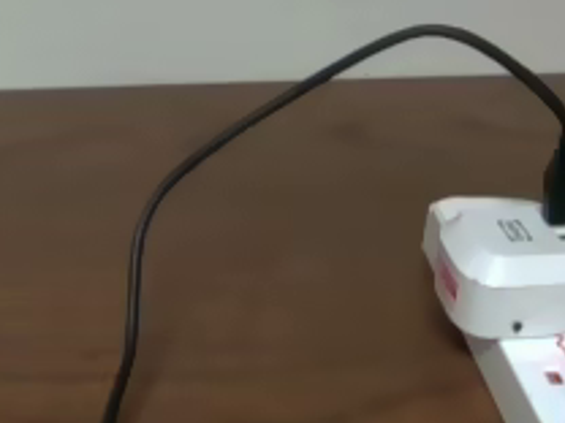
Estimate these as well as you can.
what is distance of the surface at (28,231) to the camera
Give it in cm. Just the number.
44.2
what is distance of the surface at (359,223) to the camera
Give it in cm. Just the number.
46.6
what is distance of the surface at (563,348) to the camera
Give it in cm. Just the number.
34.8
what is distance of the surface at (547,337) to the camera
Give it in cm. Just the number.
35.2
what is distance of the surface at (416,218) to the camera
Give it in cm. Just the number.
47.2
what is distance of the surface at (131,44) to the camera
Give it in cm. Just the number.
58.6
